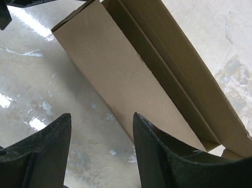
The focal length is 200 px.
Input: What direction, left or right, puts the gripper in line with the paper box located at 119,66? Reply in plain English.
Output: right
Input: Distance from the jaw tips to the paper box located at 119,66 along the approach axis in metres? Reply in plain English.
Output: About 0.044 meters.
